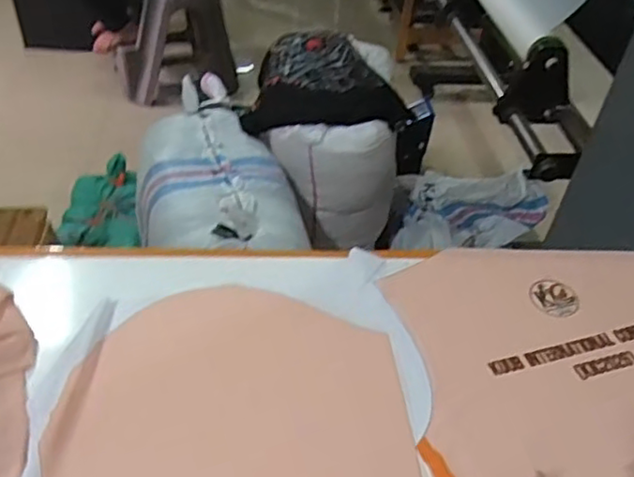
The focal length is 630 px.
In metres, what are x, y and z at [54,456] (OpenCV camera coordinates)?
(-0.272, 0.227, 0.657)

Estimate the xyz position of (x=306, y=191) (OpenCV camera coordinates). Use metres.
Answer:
(-0.024, -0.107, 1.430)

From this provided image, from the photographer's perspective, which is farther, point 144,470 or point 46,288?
point 46,288

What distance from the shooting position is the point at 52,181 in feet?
7.320

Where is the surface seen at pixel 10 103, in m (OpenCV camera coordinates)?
(-1.214, -0.534, 2.508)

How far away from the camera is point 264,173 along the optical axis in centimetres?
131.1

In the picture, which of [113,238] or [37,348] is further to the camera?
[113,238]

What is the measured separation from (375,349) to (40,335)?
1.357 feet

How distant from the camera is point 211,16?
257.8 centimetres

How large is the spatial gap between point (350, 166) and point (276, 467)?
844 millimetres

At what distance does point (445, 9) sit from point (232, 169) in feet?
4.685

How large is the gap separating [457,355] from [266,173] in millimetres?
655

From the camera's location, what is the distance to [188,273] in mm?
880

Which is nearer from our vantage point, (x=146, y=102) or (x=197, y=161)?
(x=197, y=161)

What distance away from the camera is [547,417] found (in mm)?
758

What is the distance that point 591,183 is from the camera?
49.60 inches

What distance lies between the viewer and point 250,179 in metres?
1.280

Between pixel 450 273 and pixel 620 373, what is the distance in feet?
0.808

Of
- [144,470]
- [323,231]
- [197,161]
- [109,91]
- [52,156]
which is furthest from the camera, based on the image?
[109,91]

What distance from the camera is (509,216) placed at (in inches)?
67.07

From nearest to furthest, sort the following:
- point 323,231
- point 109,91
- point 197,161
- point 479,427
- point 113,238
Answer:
point 479,427, point 197,161, point 323,231, point 113,238, point 109,91

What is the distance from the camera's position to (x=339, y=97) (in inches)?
58.82

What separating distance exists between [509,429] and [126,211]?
1277 millimetres
